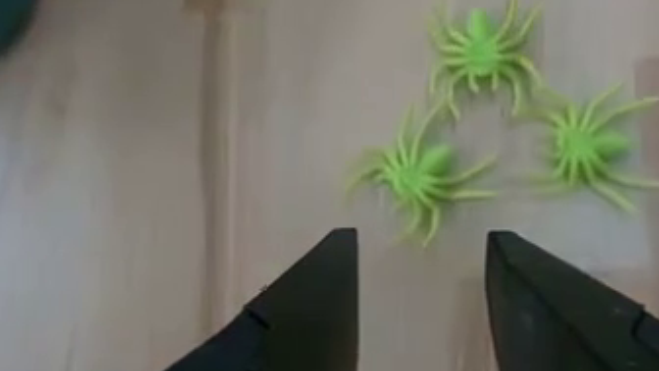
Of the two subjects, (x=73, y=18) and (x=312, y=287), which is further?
(x=73, y=18)

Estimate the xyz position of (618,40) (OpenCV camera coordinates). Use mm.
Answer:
(66, -33, 139)

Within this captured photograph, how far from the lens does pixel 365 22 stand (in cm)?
15.1

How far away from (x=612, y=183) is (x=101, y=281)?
0.395 ft

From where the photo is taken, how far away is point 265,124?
0.153 metres

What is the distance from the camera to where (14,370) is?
157mm

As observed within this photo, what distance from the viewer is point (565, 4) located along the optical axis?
0.143m

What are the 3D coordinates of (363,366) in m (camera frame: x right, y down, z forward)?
(0.008, 0.039, 0.142)

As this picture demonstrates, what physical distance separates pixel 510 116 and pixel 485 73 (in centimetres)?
1.2

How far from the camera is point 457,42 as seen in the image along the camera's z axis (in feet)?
0.480

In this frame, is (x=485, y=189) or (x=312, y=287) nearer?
(x=312, y=287)

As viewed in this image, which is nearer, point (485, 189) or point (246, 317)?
point (246, 317)

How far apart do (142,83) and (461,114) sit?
7.9 centimetres

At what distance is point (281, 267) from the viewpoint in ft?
0.486

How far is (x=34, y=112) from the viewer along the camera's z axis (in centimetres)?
16.5

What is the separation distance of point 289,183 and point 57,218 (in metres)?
0.059

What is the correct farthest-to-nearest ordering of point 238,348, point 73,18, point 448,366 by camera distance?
1. point 73,18
2. point 448,366
3. point 238,348

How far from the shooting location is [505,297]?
9.3cm

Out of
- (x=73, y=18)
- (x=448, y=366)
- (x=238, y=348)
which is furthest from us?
(x=73, y=18)

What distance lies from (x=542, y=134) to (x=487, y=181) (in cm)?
1.6

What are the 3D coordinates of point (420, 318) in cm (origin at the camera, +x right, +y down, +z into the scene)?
(2.0, 2.9, 14.1)

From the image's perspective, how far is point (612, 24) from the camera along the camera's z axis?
0.459ft
